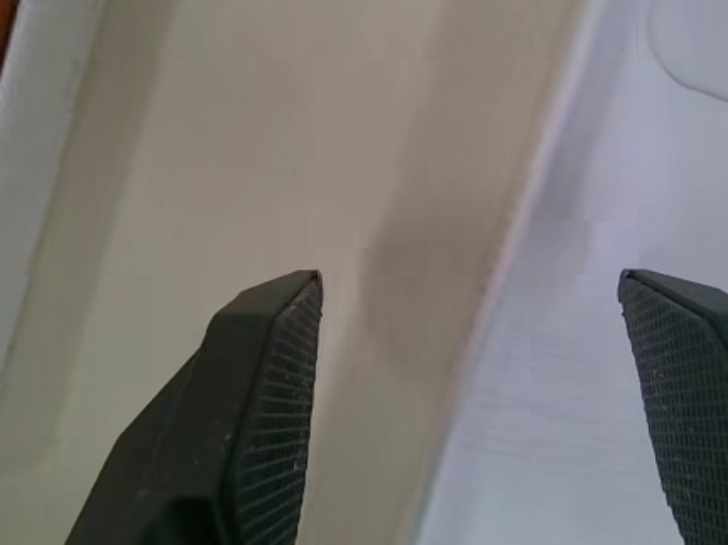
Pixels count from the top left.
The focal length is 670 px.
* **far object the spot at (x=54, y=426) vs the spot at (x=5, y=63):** spot at (x=54, y=426)
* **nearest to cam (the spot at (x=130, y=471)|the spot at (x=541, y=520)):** spot at (x=130, y=471)
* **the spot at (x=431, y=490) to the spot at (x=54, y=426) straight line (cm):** 7.0
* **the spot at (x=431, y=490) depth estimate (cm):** 11.9
